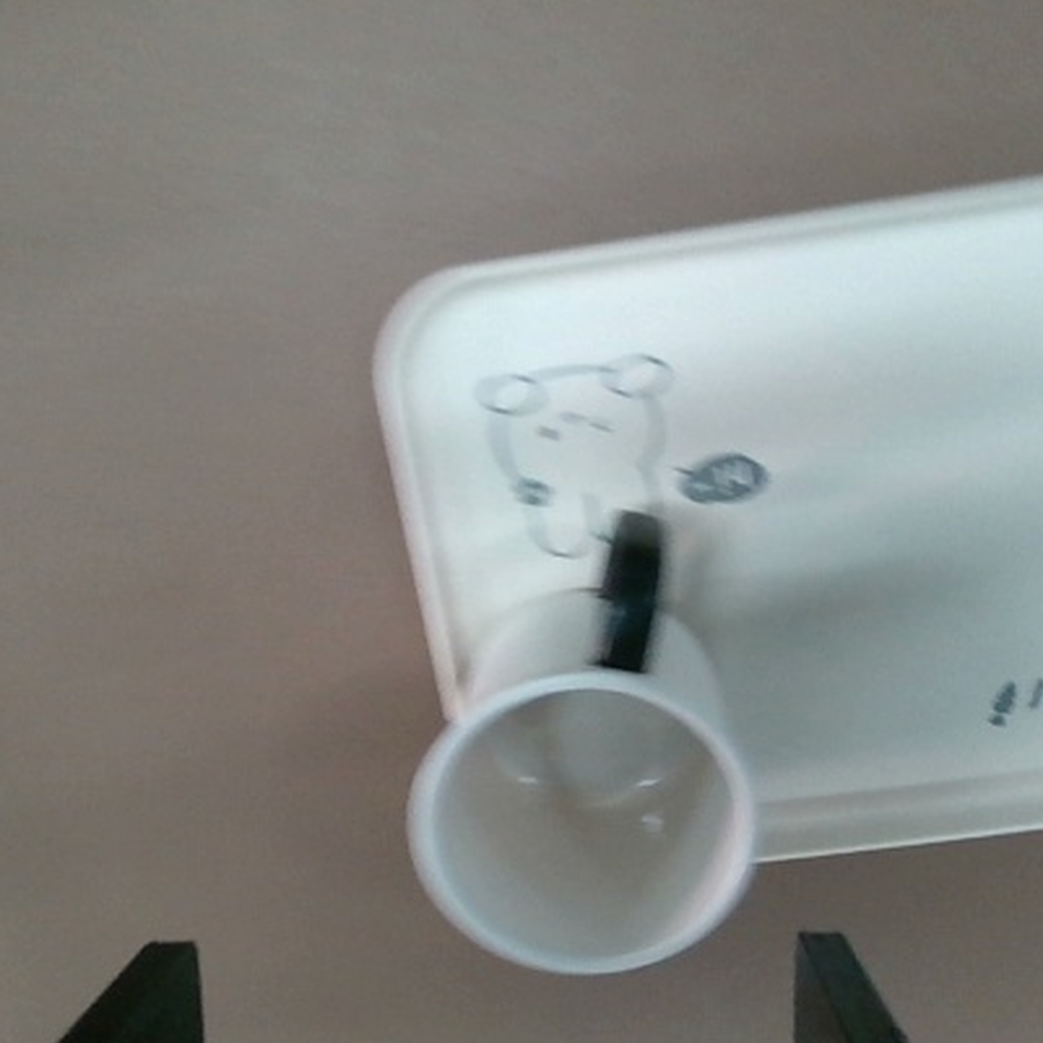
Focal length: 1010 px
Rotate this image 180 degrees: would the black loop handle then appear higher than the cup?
No.
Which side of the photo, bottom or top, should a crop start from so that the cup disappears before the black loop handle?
Bottom.
